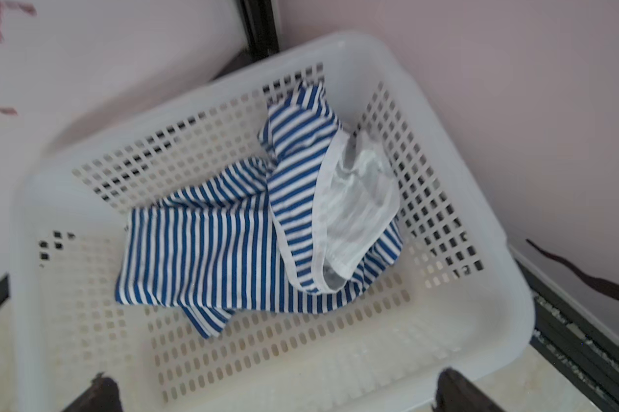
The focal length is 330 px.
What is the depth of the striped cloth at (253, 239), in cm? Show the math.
True size ≈ 16.4 cm
Edges: (209, 180), (308, 312)
Size in pixels = √((308 − 209)² + (312 − 180)²) = 165 px
Distance from the camera = focal length × true size ÷ size in pixels = 330 × 16.4 ÷ 165 = 32.8 cm
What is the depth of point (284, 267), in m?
0.313
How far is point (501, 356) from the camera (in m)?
0.197
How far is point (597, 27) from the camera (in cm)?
18.1
